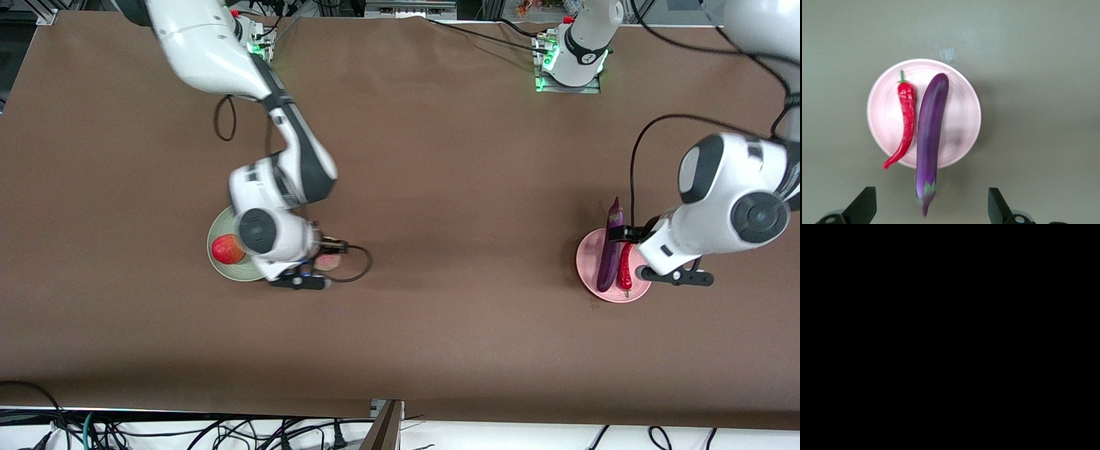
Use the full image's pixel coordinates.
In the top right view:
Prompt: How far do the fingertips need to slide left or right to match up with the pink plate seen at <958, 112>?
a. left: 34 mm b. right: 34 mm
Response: b.

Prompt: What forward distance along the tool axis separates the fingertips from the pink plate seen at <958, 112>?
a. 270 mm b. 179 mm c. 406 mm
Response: b.

